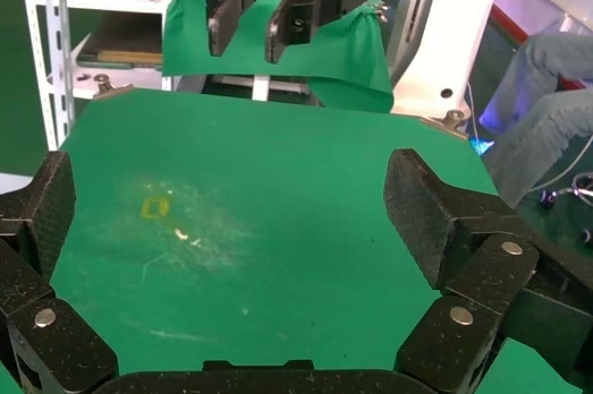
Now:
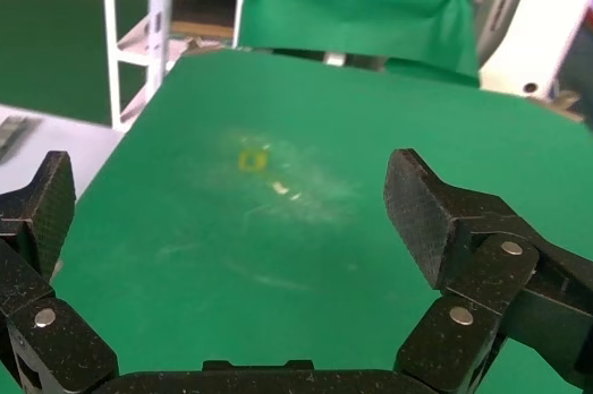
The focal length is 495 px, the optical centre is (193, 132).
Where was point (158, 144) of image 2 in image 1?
hidden
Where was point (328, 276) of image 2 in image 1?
[222, 323]
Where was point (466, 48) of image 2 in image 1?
[377, 64]
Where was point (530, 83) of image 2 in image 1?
[445, 89]
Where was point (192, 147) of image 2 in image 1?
[95, 199]
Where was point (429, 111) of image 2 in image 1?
[328, 140]
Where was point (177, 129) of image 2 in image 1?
[81, 181]
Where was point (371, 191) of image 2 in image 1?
[268, 229]
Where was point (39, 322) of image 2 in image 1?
on the gripper
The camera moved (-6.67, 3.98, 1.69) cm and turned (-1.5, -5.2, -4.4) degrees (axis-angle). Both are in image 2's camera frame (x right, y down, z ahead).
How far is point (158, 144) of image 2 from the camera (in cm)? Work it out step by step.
In image 1: hidden, so can't triangulate
Estimated depth: about 58.8 cm
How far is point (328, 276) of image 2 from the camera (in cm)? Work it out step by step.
In image 1: (222, 323)
Lens distortion: small
Without the rotation = (222, 323) rotated by (1.5, 5.2, 4.4) degrees = (253, 313)
Disparity in x = 253 - 328 = -75 px
Pixels from centre = 253 - 193 = 60 px
Depth = (focal length * move right - pixels from centre * move ahead) / disparity = (495 * (-6.67) - 60 * 1.69) / (-75) = (-3301.65 - 101.4) / (-75) = -3403.05 / (-75) = 45.4 cm
